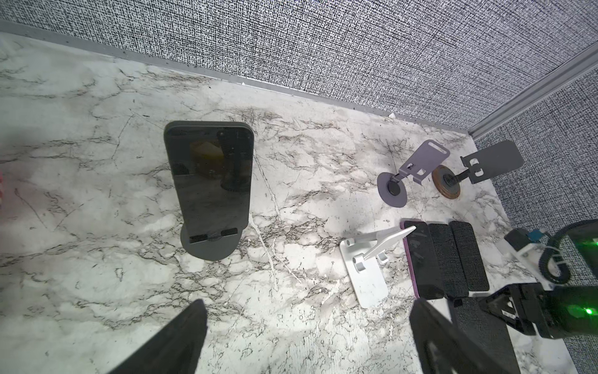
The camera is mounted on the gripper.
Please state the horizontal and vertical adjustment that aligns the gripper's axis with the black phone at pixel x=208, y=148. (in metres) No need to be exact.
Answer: It's 0.09 metres left and 0.04 metres up in the gripper's frame.
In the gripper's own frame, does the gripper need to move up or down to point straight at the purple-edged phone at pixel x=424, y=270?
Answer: You'd move down.
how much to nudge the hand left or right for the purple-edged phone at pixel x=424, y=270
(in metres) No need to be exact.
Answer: Approximately 0.24 metres right.
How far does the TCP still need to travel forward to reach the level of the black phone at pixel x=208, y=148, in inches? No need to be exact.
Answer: 5 inches more.
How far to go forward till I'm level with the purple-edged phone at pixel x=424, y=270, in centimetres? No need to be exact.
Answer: Roughly 25 centimetres.
